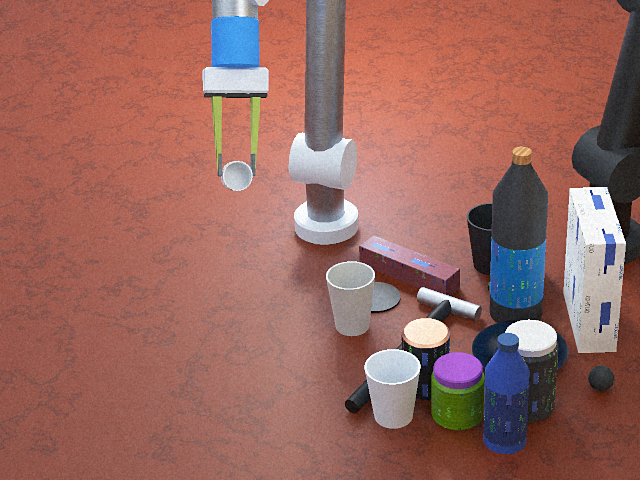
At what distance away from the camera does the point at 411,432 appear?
207.7 centimetres

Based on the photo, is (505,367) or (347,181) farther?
(347,181)

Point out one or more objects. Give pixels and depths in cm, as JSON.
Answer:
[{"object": "bottle", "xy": [518, 242], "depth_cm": 218.7}]

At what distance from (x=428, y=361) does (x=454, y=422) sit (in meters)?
0.10

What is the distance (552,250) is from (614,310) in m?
0.31

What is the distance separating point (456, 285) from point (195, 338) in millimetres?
457

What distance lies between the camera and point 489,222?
2431mm

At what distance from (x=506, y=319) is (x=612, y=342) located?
7.03 inches

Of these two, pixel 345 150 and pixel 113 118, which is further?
pixel 113 118

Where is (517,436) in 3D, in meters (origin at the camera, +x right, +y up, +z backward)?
(0.289, -0.287, -2.013)

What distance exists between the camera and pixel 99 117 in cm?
297.4

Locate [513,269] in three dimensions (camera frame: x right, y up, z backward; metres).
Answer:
(0.311, -0.047, -2.217)

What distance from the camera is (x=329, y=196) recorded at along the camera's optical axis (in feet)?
8.15

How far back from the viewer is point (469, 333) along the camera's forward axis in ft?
7.46

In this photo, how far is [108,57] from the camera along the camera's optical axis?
322.3 cm

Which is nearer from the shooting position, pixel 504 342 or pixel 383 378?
pixel 504 342

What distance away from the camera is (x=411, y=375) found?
2090 millimetres

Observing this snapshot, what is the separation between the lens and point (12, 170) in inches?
110.21
